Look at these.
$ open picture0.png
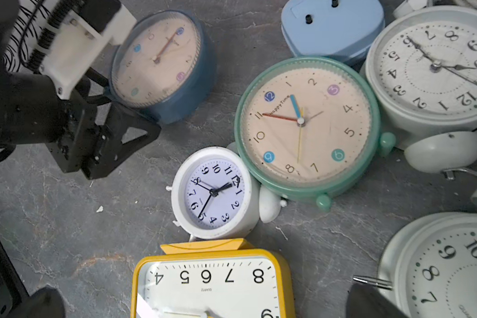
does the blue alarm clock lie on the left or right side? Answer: Right.
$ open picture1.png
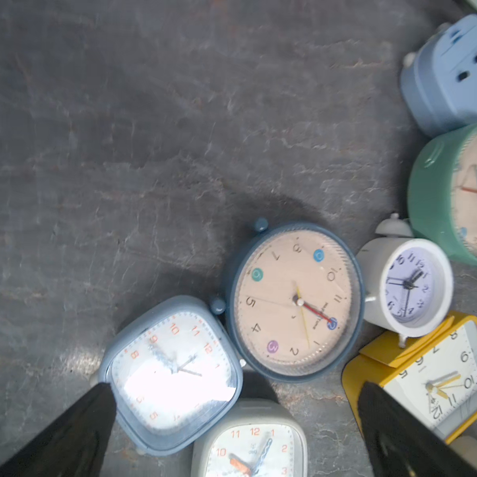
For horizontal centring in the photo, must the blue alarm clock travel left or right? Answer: Left.
